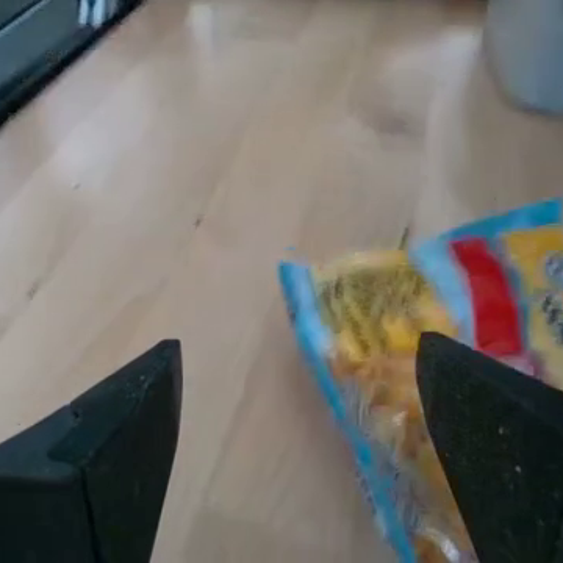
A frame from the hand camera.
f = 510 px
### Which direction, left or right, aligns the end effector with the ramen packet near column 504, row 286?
Right

